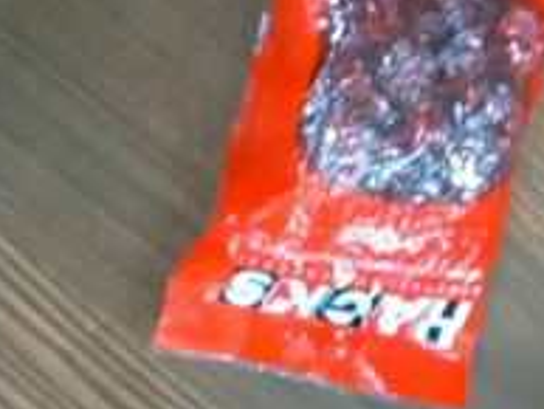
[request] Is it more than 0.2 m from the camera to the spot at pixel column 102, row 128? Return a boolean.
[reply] True
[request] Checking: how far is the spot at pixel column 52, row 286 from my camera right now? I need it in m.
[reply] 0.310
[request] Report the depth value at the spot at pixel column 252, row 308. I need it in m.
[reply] 0.304
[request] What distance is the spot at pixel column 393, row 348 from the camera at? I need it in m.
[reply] 0.318
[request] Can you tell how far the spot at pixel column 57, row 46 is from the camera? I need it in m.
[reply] 0.290
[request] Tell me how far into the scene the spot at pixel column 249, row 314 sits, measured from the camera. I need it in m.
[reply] 0.305
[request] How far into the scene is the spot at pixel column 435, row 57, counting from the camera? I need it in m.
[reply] 0.278
